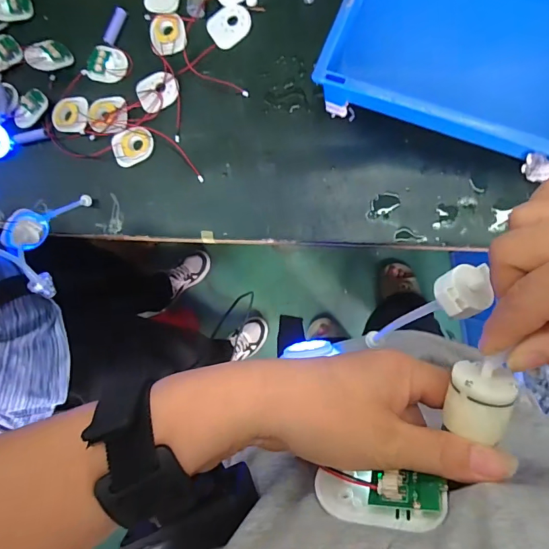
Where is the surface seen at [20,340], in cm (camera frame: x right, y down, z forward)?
(-26.8, 7.0, 42.4)

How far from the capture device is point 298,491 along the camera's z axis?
7.71 inches

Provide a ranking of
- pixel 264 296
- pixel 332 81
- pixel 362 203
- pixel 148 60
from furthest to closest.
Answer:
1. pixel 264 296
2. pixel 148 60
3. pixel 362 203
4. pixel 332 81

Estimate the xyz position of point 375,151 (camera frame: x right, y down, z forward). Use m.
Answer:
(0.132, -0.160, 0.524)

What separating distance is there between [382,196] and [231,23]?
31.7 cm

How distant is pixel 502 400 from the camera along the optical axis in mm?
170

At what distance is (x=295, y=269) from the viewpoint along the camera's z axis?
4.334ft

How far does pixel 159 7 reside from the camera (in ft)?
1.86

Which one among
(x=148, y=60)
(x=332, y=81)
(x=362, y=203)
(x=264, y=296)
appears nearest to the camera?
(x=332, y=81)

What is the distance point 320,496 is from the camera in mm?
184

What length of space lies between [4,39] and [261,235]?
486mm

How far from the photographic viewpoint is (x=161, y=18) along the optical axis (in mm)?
568

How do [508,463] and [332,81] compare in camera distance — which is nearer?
[508,463]

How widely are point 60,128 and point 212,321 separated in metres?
0.85

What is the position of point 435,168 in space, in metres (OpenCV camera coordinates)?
(0.203, -0.133, 0.506)

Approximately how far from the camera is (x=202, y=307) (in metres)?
1.35

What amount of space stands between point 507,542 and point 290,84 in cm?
54.0

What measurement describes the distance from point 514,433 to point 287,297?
3.590ft

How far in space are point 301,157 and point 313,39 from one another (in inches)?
6.33

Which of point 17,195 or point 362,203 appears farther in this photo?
point 17,195

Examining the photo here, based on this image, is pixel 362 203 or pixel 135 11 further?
pixel 135 11

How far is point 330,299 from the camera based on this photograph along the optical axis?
1.34 meters

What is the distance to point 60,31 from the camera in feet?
1.94
